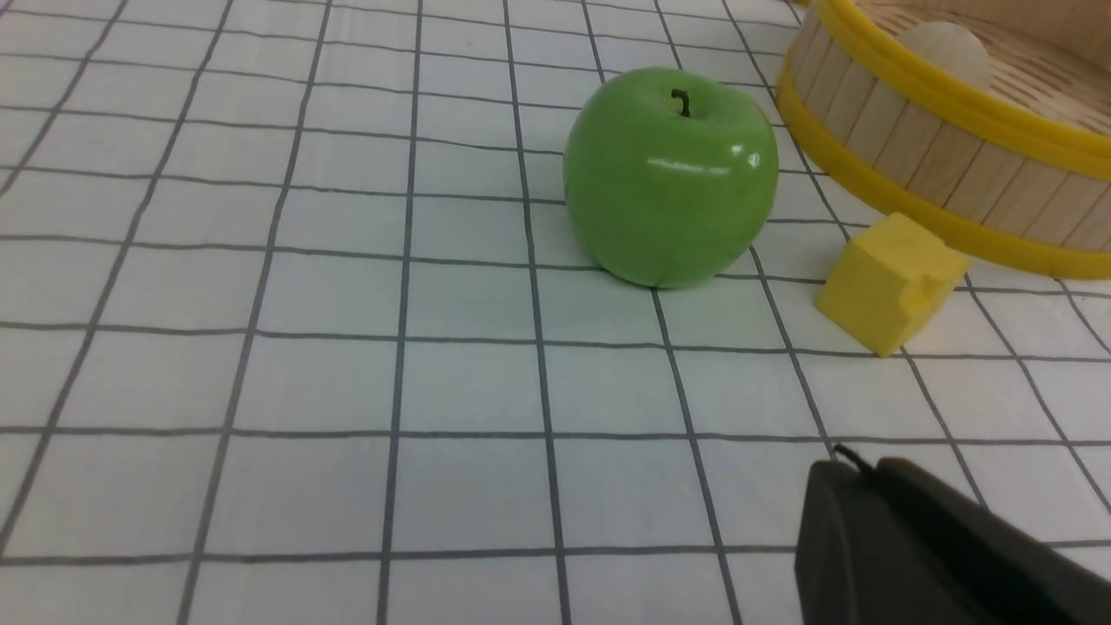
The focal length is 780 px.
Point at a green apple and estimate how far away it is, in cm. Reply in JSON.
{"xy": [669, 157], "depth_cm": 25.9}
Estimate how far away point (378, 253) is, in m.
0.29
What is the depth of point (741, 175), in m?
0.27
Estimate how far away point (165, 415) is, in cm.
23.0
